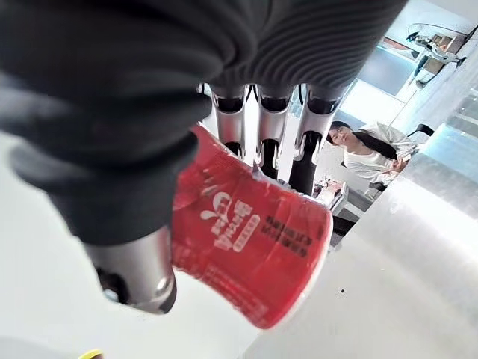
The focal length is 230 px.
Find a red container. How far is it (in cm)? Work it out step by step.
Location: (249, 237)
Endpoints: (202, 281), (269, 179)
Size in the image = √((269 − 202)² + (281 − 179)²) = 122 px
Real size ≈ 5.0 cm
Depth = focal length × real size ÷ size in the image = 230 × 5.0 ÷ 122 = 9.4 cm
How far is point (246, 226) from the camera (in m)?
0.09
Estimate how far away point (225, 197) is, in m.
0.09
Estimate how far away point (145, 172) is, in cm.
5.6
